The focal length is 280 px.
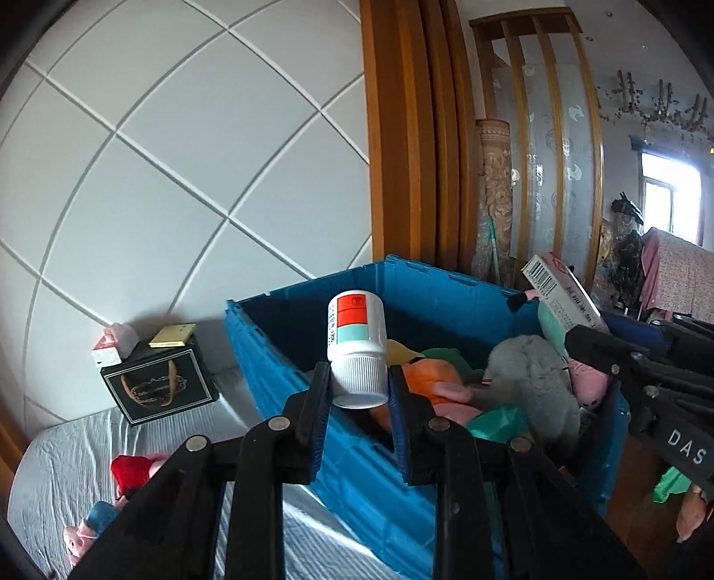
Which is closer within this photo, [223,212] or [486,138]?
[223,212]

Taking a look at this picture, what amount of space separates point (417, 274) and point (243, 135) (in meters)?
0.569

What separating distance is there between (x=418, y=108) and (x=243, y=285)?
2.458 ft

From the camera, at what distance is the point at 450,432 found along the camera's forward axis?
0.070 metres

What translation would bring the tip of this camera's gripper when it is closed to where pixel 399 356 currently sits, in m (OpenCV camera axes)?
(0.065, 0.047, 0.264)

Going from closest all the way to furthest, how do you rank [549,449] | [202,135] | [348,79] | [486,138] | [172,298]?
1. [549,449]
2. [202,135]
3. [172,298]
4. [348,79]
5. [486,138]

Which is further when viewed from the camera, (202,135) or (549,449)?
(202,135)

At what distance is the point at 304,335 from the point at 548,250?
52.63 inches

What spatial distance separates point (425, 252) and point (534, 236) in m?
0.837

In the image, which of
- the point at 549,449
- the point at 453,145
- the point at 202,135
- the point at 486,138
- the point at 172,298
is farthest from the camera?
the point at 486,138

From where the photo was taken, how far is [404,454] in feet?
0.227

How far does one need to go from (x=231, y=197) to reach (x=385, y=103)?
1.704 ft

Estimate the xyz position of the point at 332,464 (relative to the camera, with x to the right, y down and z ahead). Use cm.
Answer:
(-1.9, 13.3, 19.4)

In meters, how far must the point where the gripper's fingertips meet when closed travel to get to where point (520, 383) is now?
0.198

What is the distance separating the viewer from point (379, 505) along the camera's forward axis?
0.150 metres

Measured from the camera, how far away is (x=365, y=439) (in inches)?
7.11

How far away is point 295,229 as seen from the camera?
74.9cm

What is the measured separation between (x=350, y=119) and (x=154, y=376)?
90.7 centimetres

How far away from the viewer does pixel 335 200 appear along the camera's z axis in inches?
31.30

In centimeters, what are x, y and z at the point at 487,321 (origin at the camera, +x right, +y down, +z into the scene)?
(24.5, 3.7, 46.8)

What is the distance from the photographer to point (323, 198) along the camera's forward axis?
76.8cm

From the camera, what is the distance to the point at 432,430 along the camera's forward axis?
71mm

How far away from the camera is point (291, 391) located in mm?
252

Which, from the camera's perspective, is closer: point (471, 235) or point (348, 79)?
point (348, 79)

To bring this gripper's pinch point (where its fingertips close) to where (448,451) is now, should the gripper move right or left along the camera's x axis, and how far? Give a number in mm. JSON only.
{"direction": "right", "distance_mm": 25}

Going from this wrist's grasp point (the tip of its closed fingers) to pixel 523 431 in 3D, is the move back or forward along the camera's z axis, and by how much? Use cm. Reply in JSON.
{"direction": "forward", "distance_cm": 5.7}

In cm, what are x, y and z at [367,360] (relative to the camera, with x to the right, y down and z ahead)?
(0.5, 2.4, 10.6)
